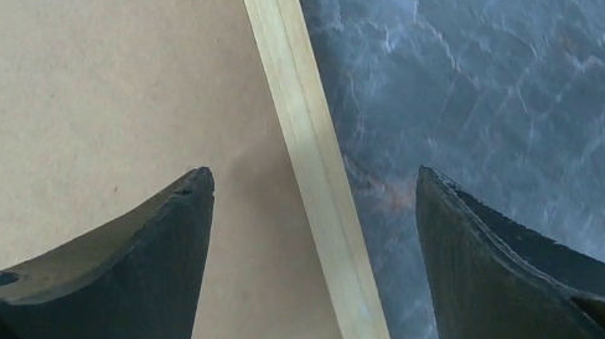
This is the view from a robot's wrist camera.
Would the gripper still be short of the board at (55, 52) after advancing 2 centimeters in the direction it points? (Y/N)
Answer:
Y
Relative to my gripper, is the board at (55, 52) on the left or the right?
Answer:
left
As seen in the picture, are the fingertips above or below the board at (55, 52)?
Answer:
below
